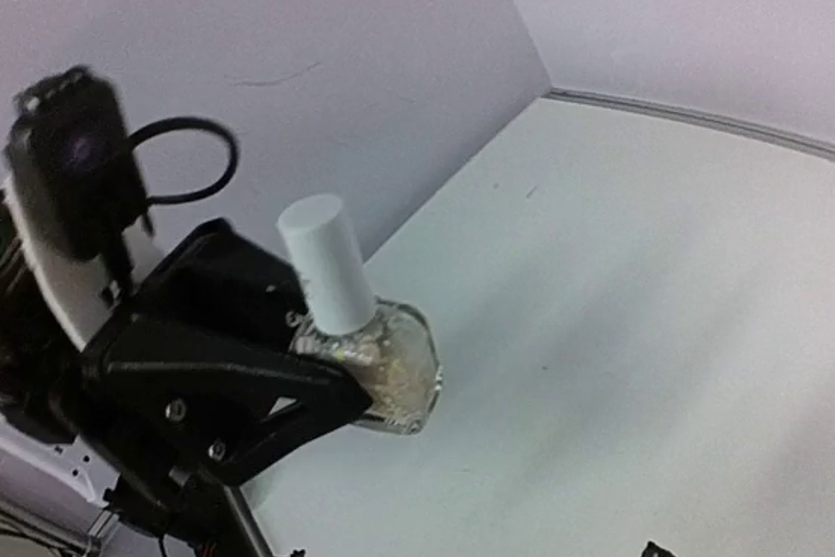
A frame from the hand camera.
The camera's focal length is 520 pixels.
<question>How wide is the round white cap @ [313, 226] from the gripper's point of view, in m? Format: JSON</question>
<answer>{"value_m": 0.015}</answer>
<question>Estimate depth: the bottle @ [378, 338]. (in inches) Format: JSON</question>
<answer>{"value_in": 4.9}</answer>
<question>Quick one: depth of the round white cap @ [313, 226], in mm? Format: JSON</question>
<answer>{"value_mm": 106}</answer>
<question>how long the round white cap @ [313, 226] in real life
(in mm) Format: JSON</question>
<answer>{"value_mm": 33}</answer>
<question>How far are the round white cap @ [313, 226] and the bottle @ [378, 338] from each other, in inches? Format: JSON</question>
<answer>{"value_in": 1.3}</answer>
